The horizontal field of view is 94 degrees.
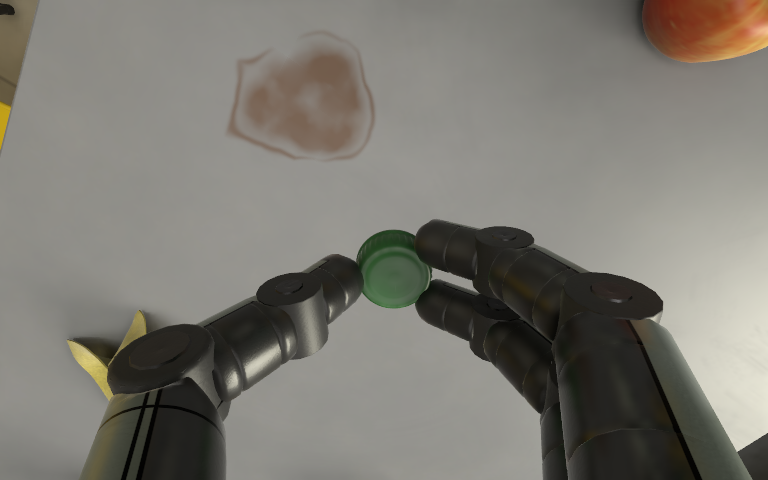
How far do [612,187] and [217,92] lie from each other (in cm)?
30.2

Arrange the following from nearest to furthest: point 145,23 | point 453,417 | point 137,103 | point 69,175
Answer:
point 145,23, point 137,103, point 69,175, point 453,417

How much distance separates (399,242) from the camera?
0.119 meters

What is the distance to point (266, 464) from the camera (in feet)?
1.360

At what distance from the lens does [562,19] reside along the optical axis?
0.773 feet

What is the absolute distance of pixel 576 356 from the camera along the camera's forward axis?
0.200 ft

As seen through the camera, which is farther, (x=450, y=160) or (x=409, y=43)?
(x=450, y=160)

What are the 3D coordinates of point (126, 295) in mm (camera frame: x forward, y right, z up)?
(323, -230, -50)

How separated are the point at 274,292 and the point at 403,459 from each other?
39.1 centimetres

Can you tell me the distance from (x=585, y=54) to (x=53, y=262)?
44.8 centimetres

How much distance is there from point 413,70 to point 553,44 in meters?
0.094

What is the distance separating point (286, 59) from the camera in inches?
9.68

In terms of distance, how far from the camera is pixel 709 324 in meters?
0.332

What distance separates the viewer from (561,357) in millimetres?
66

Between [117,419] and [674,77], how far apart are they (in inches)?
13.39

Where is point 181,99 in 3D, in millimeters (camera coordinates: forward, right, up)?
(257, -144, 100)

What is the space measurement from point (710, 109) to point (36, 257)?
1.776 ft

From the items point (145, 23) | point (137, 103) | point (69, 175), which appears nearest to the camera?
point (145, 23)

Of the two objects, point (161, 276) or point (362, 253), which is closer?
point (362, 253)

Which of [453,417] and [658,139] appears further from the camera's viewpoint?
[453,417]

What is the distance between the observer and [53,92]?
255 mm

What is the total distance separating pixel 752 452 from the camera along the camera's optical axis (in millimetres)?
1140

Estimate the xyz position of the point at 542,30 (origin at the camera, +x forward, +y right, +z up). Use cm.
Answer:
(23.8, 10.4, 13.8)
